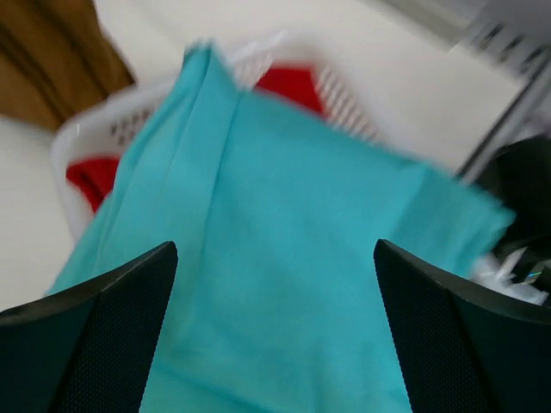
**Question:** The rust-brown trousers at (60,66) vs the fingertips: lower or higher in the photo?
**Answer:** Higher

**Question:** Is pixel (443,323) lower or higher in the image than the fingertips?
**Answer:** Lower

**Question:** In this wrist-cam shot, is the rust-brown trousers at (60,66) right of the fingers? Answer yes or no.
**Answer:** No

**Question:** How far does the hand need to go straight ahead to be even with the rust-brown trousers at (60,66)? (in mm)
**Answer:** 168 millimetres

